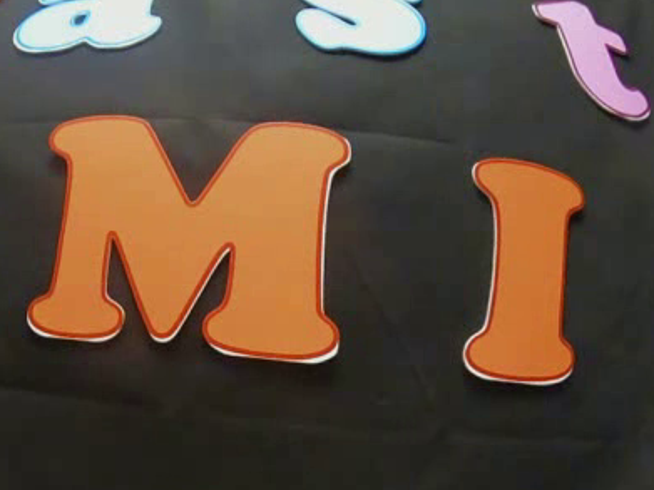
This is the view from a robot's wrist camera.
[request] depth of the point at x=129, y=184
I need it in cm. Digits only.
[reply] 60.5
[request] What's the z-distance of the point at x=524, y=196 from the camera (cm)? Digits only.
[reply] 64.9
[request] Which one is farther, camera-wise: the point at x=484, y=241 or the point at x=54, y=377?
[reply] point at x=484, y=241
